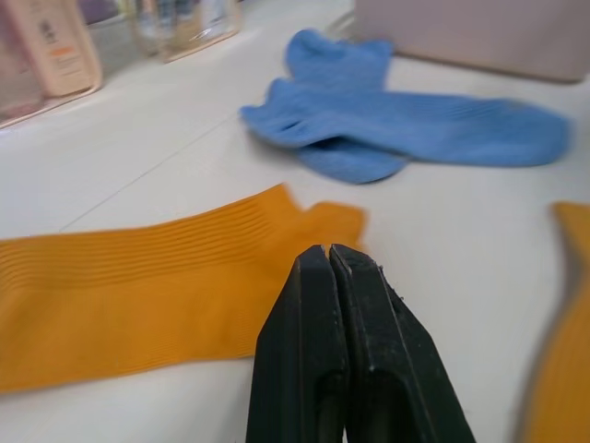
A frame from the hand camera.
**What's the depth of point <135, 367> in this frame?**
136 millimetres from the camera.

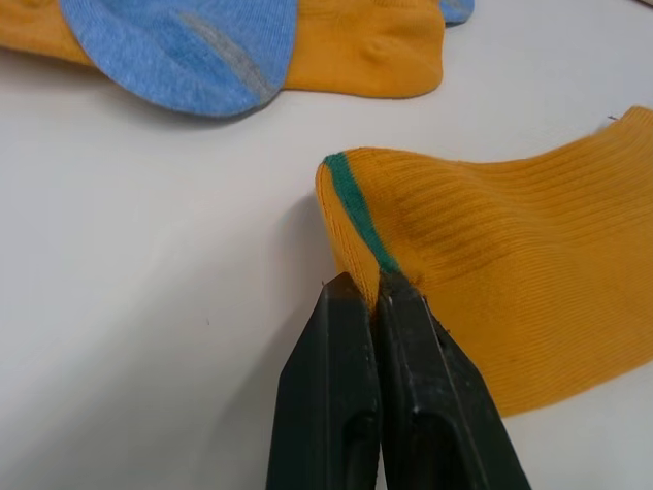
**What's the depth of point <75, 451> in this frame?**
84 millimetres from the camera.

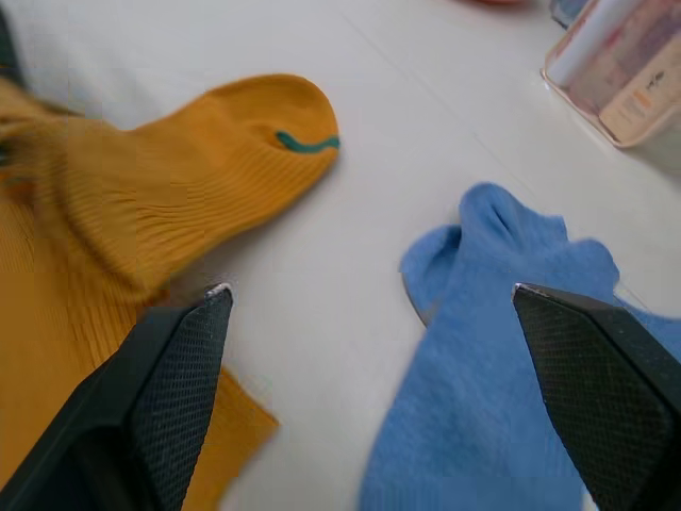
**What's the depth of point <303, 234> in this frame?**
204 millimetres from the camera.

